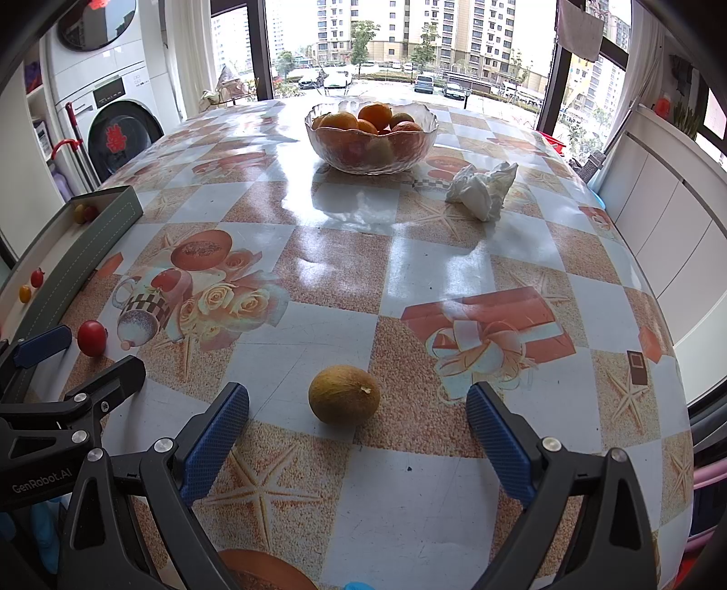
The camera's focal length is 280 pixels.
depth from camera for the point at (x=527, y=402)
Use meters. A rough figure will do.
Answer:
About 0.11 meters.
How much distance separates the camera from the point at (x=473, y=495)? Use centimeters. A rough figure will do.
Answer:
That's 9 centimeters.
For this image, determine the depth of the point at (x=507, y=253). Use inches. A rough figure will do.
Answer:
7 inches.
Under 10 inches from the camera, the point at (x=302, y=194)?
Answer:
yes
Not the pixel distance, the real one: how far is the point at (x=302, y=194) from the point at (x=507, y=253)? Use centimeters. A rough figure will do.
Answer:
That's roughly 16 centimeters.
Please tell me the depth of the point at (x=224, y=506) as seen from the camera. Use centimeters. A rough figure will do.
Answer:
Its depth is about 8 centimeters.
